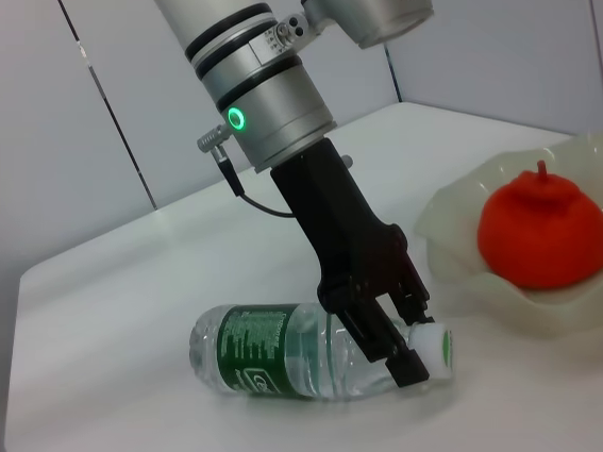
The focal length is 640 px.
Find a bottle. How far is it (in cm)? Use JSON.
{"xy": [273, 350], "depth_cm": 40.9}
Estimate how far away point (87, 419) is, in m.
0.505
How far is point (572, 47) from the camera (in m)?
0.609
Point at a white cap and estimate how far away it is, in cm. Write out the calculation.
Location: (429, 339)
Edge pixels: (430, 323), (430, 379)
Size in the image = 379 − 323 = 56 px
Real size ≈ 3.2 cm
Distance = focal length × real size / size in the image = 640 × 3.2 / 56 = 36.6 cm
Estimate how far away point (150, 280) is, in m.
0.701
